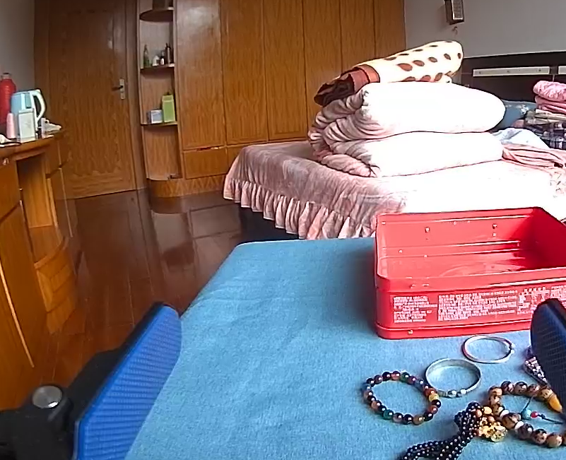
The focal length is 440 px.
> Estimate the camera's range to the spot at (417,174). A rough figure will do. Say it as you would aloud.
one hundred forty-two centimetres
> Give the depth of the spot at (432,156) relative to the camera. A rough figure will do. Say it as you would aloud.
one hundred forty-five centimetres
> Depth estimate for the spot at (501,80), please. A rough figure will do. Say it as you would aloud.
two hundred ninety-six centimetres
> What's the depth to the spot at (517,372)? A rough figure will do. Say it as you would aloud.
thirty-three centimetres
